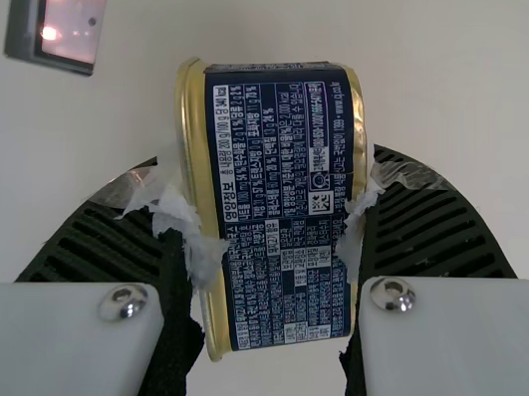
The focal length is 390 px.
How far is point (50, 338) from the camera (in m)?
0.061
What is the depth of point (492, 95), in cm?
25.1
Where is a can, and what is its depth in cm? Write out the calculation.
Location: (272, 133)
Edge pixels: (197, 210), (364, 187)
Size in the image = √((364 − 197)² + (210 − 187)²) = 169 px
True size ≈ 4.5 cm
Depth = focal length × true size ÷ size in the image = 390 × 4.5 ÷ 169 = 10.4 cm
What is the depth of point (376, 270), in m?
0.083
